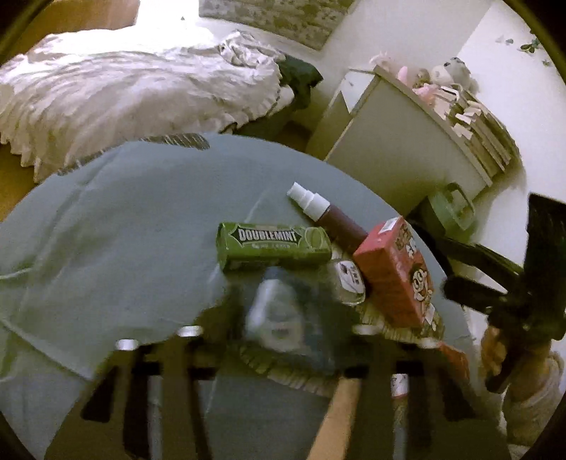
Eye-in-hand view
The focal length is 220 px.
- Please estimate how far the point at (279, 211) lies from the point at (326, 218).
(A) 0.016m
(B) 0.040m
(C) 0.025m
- B
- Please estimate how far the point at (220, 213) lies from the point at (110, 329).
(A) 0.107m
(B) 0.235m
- A
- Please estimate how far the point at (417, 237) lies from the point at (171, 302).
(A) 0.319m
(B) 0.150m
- A
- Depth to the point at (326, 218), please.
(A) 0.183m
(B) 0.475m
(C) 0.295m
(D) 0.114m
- A
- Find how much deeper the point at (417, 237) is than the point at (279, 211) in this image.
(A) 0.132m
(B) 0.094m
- B
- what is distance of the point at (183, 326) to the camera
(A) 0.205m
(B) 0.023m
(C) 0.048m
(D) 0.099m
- D
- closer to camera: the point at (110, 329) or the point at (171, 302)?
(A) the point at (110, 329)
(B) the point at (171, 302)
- A
